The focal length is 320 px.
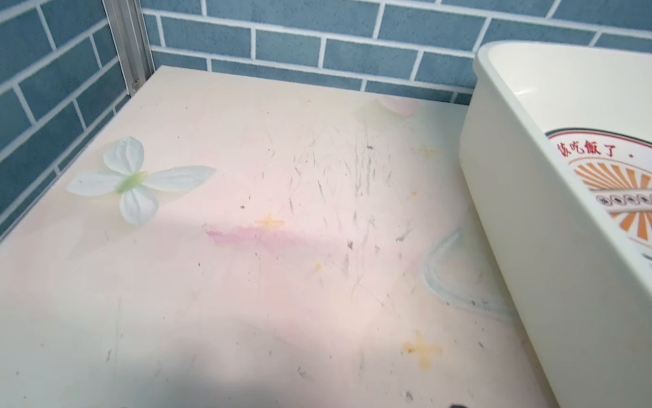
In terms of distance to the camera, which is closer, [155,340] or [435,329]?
[155,340]

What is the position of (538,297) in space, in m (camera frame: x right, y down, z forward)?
(0.117, 0.050, 0.191)

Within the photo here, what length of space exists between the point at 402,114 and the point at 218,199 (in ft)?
0.820

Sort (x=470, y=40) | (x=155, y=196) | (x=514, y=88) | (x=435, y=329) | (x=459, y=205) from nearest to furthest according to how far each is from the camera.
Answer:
1. (x=435, y=329)
2. (x=155, y=196)
3. (x=459, y=205)
4. (x=514, y=88)
5. (x=470, y=40)

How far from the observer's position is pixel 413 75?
1.489 ft

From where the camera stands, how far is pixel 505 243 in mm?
226

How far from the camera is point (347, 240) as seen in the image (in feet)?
0.829

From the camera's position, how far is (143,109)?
33.9 centimetres

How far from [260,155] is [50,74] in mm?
235

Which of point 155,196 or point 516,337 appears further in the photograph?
point 155,196

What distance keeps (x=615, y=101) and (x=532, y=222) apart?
0.835 feet

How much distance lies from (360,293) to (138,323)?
143mm

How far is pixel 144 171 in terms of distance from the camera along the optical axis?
27.1cm

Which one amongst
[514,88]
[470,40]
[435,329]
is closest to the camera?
[435,329]

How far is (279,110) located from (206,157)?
114mm

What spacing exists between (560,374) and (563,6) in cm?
39.4

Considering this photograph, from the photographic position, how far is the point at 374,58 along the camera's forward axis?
43.9 cm

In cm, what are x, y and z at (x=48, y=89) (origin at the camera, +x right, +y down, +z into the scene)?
(-28.8, -11.1, 30.7)

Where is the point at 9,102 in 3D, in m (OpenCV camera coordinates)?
(-0.287, -0.086, 0.264)

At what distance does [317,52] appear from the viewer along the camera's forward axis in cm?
43.2

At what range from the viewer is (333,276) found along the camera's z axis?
0.226 meters

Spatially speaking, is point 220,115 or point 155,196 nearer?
point 155,196

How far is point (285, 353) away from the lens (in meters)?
0.181
